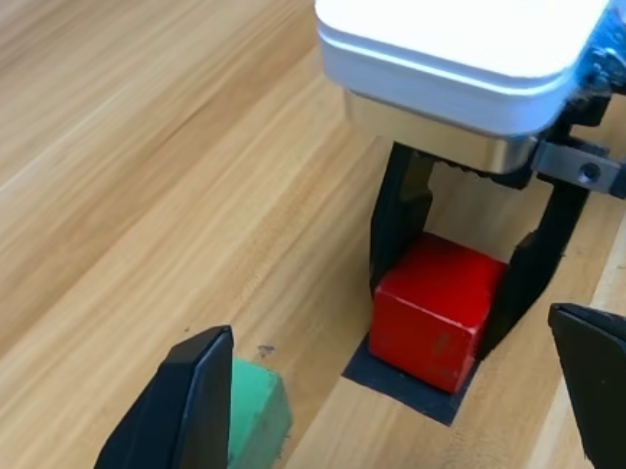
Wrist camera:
Input: Suppose the image is mirrored so that its top and bottom trade places. Is the red block at [433, 300] then on the left or right side?
[A] right [B] left
Output: A
Input: Suppose the green block at [260, 413] got nudged directly toward the red block at [433, 300]. Would it move to the right or left in the image?
[A] right [B] left
Output: A
